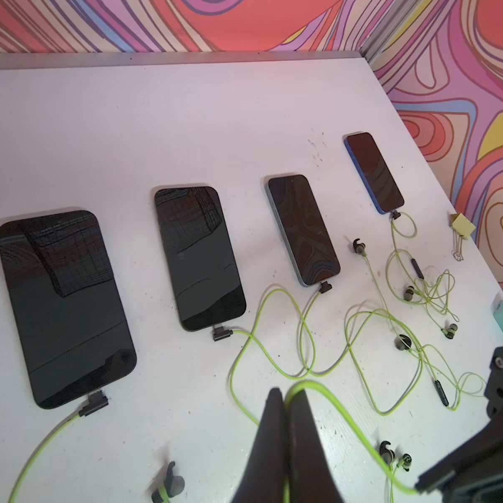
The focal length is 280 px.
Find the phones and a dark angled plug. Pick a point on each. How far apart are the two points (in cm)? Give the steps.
Phones: at (198, 256), depth ≈ 30.5 cm
Dark angled plug: at (220, 333), depth ≈ 29.1 cm
Gap across the image ≈ 7.8 cm
Depth gap = 30.5 - 29.1 = 1.4 cm
Straight-line distance = sqrt(gap across the image^2 + depth gap^2) = sqrt(7.8^2 + 1.4^2) = 7.9 cm
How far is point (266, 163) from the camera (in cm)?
40.3
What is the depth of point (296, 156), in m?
0.437
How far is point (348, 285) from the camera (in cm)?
40.1
